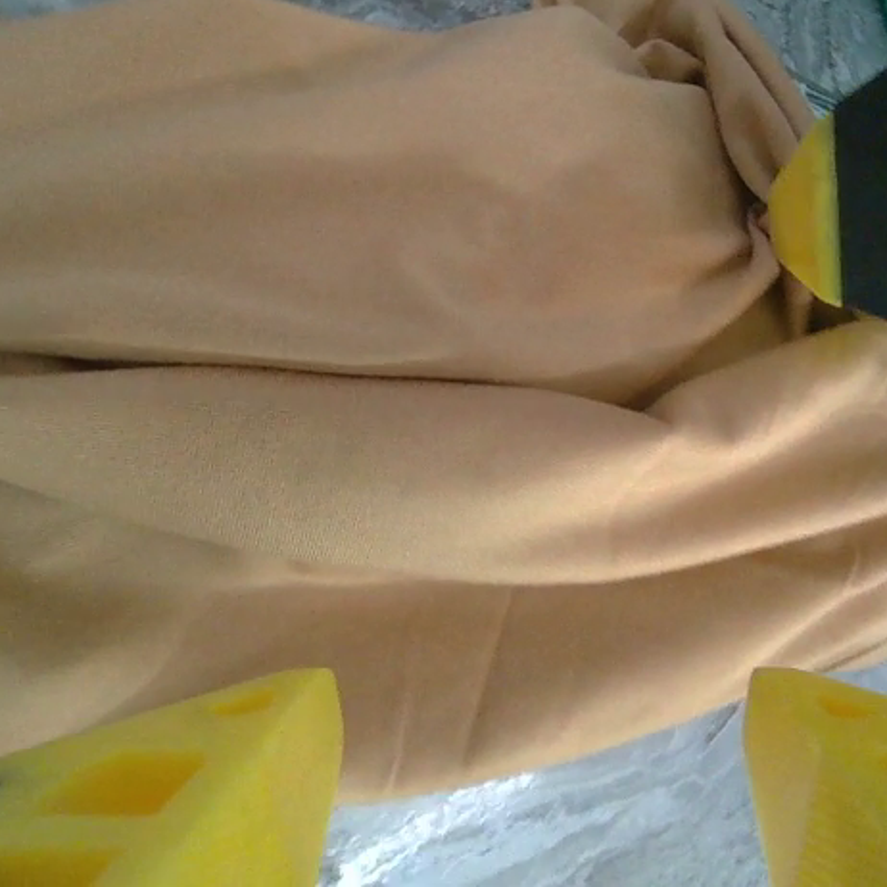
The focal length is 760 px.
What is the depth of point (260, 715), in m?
0.077
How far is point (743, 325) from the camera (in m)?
0.180
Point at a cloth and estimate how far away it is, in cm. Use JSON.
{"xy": [390, 350], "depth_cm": 13.9}
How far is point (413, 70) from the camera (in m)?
0.151
